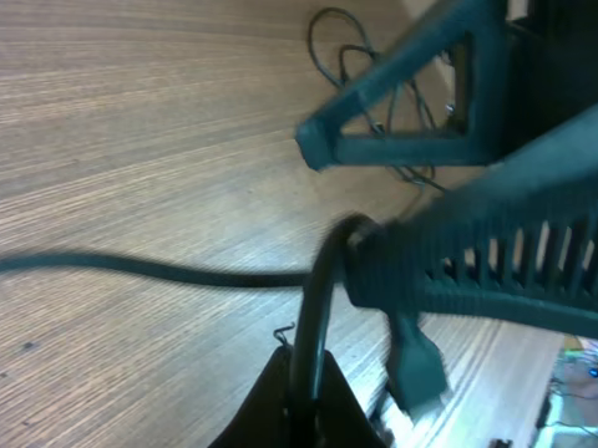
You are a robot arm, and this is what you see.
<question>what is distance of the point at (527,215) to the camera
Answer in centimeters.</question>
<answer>7.2</answer>
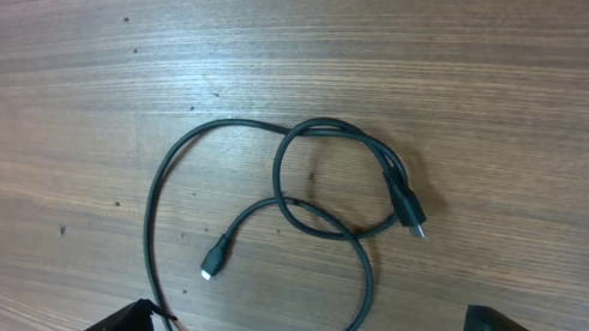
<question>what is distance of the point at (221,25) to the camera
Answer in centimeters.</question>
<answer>32.9</answer>
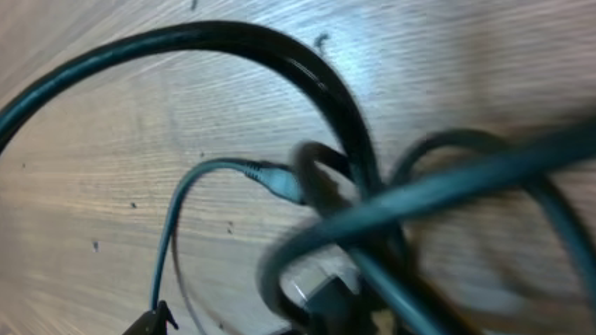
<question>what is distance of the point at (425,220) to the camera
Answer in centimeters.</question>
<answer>17.6</answer>
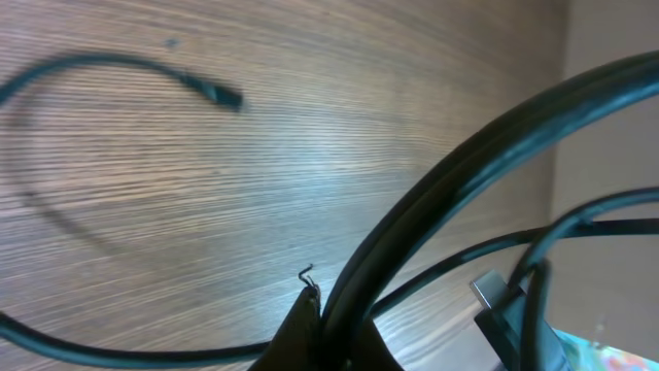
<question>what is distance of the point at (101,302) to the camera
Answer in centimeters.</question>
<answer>18.9</answer>
